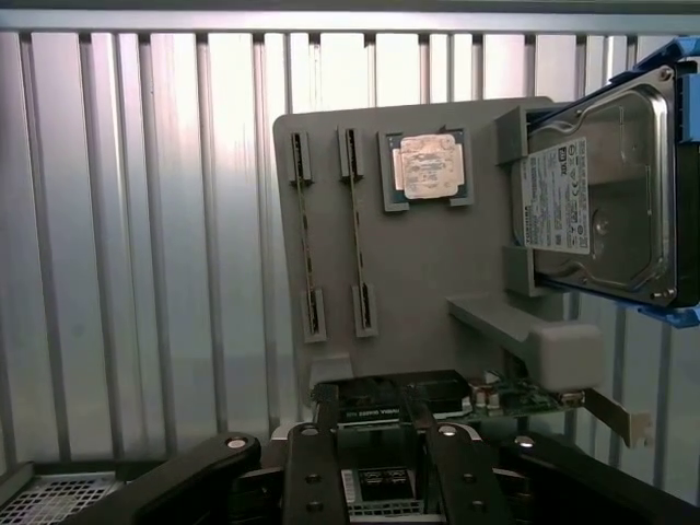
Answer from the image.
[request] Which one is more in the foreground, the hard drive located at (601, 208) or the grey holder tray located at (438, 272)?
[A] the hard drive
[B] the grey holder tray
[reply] A
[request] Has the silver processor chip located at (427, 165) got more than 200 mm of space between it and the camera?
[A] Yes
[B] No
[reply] A
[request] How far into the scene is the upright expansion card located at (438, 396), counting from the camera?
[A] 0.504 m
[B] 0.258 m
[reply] B
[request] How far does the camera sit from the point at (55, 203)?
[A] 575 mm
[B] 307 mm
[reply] B
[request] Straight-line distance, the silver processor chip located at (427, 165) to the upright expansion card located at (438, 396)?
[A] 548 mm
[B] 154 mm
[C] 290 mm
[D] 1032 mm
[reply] B
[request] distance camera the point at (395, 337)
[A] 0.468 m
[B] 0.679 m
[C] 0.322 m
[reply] C
